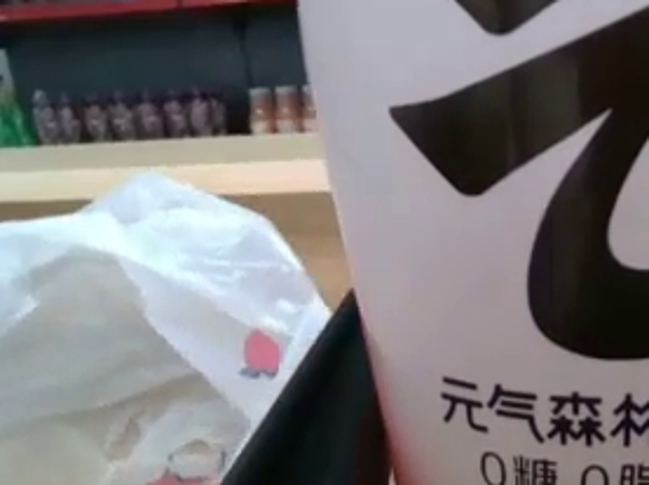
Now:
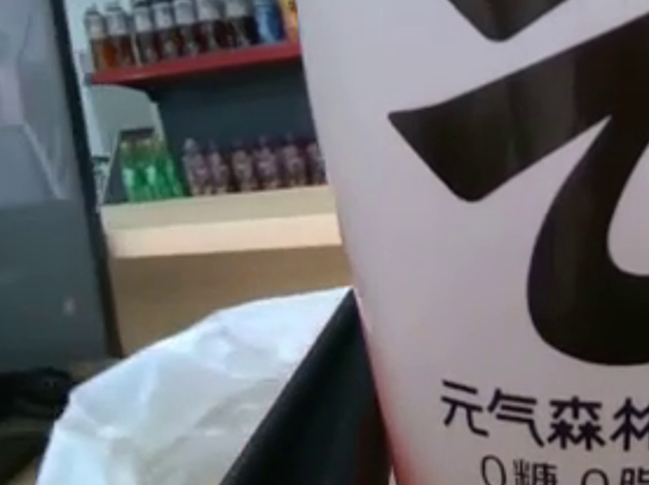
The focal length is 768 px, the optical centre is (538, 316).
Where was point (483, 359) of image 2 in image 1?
moved
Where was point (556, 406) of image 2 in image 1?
moved
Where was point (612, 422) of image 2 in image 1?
moved
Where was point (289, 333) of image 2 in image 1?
out of view
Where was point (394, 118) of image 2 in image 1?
on the gripper
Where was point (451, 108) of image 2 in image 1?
on the gripper
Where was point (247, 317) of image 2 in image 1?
out of view
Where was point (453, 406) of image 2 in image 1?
on the gripper
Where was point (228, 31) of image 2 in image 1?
out of view
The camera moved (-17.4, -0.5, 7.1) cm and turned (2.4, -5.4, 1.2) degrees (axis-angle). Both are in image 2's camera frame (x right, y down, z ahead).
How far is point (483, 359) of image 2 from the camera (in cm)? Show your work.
Match in image 1: it moved, so can't triangulate
Estimated depth ~ 7.6 cm
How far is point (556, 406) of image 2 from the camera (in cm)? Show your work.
Match in image 1: it moved, so can't triangulate
Estimated depth ~ 7.7 cm
